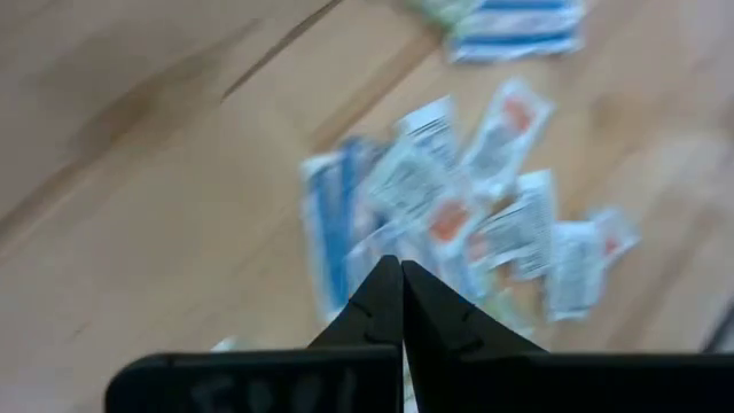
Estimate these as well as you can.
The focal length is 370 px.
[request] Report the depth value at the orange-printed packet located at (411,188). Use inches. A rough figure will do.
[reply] 7 in from the camera.
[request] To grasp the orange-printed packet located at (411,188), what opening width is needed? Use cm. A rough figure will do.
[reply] My estimate is 3 cm.
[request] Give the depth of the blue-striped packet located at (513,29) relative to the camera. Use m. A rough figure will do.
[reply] 0.19 m or so.
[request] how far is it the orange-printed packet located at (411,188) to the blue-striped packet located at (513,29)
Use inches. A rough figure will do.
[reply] roughly 4 in
